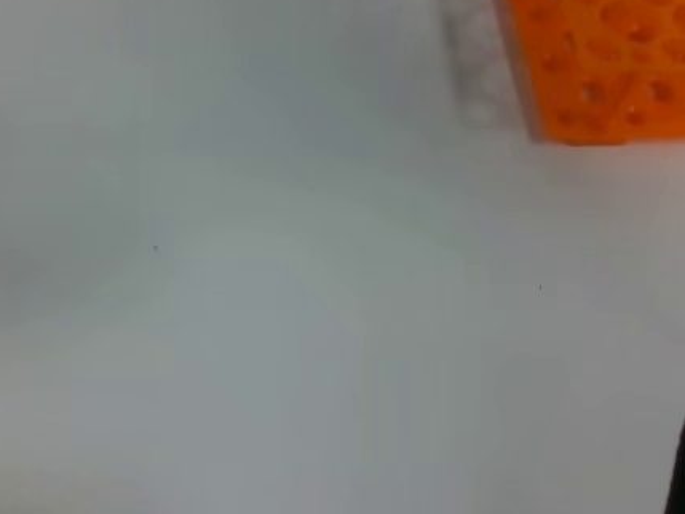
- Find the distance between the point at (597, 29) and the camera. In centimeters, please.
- 43.0 centimeters
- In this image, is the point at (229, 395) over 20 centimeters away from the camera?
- yes
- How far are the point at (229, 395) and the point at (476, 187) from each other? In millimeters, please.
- 147 millimeters
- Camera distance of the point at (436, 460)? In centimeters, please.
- 35.5 centimeters
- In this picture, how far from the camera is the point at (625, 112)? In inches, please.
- 17.5 inches
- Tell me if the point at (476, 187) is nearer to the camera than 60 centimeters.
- yes
